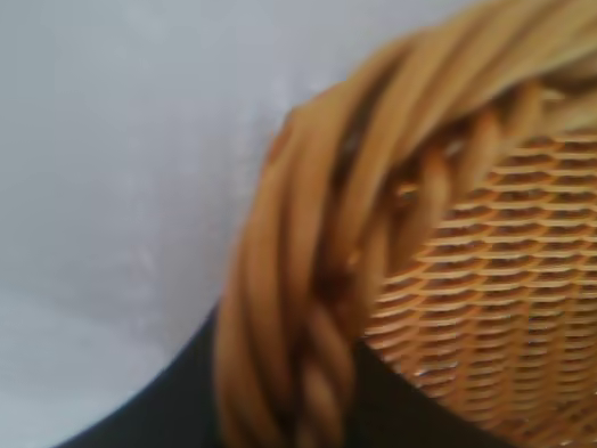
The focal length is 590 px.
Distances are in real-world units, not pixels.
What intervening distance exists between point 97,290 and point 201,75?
65 mm

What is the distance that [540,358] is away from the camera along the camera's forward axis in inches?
7.54

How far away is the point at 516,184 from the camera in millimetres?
161

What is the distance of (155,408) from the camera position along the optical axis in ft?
0.25

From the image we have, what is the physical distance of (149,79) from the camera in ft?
0.48

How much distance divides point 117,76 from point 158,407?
3.67 inches

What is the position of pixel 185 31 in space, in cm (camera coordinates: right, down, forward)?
(-2.8, -4.7, 14.4)

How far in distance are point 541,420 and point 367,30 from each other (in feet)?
0.47

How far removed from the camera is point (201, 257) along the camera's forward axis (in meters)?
0.17

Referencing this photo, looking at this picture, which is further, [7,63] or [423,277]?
[423,277]

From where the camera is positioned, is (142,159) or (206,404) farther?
(142,159)

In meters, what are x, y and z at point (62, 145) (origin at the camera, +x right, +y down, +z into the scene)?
(-0.058, -0.019, 0.144)

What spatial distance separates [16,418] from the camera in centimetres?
16.9

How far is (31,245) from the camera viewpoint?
0.15 metres

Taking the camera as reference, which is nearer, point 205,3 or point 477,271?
point 205,3

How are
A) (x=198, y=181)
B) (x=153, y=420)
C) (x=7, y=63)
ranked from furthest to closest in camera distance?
(x=198, y=181)
(x=7, y=63)
(x=153, y=420)

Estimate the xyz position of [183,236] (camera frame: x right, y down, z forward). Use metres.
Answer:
(-0.032, 0.004, 0.165)

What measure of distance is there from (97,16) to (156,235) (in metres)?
0.06

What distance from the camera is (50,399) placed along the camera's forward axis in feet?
0.56

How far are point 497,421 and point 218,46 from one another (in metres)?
0.15

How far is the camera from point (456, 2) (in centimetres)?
16.2

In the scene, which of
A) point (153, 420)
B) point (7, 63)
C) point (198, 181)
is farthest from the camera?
point (198, 181)
